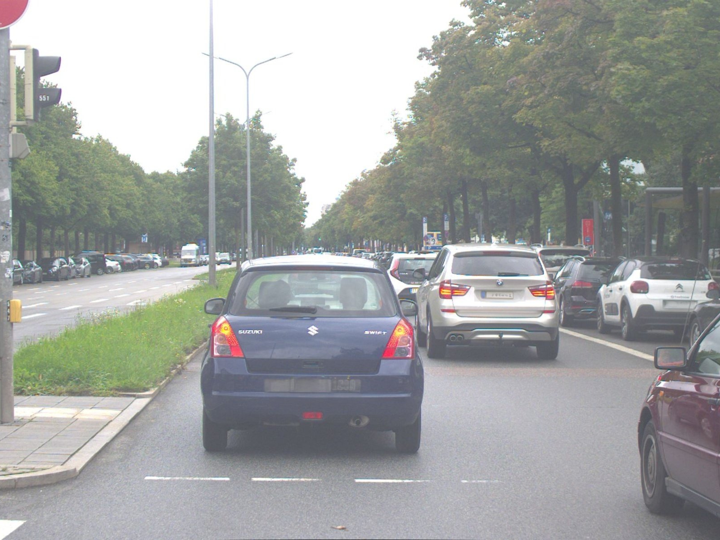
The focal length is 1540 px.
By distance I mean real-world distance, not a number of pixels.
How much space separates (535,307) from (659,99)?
25.8 ft

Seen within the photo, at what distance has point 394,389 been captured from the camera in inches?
428

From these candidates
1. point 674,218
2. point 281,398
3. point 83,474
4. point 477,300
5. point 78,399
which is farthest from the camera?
point 674,218

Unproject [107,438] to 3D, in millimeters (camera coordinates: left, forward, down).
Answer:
(2009, 12260, 1331)

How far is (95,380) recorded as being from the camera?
51.2ft

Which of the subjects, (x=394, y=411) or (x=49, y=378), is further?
(x=49, y=378)

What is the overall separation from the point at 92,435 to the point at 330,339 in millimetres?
2469

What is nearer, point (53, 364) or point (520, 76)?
point (53, 364)

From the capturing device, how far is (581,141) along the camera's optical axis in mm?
43099

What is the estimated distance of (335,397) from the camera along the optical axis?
10.8m

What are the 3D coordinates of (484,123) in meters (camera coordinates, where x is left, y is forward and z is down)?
(-4.03, 50.09, -4.73)

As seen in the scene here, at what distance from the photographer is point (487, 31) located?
47.6m

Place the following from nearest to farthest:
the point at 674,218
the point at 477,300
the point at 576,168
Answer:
the point at 477,300
the point at 576,168
the point at 674,218

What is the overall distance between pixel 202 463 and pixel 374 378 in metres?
1.38

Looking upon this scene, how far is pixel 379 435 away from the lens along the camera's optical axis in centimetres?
1097

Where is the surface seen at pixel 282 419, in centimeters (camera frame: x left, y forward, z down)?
(54, 1076, 103)

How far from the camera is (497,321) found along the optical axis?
2087cm

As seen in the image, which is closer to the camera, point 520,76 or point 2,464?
point 2,464

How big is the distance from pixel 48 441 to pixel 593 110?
81.5ft

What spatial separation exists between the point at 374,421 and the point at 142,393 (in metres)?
5.06

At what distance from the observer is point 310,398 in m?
10.9

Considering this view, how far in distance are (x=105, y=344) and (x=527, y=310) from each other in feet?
19.4

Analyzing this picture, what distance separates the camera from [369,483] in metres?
10.5
